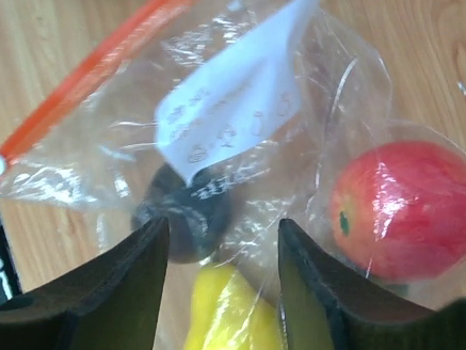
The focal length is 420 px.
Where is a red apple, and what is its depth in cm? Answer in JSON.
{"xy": [408, 209], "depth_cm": 20.4}
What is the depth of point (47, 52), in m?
0.313
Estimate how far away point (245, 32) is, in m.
0.191
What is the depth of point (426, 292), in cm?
27.7
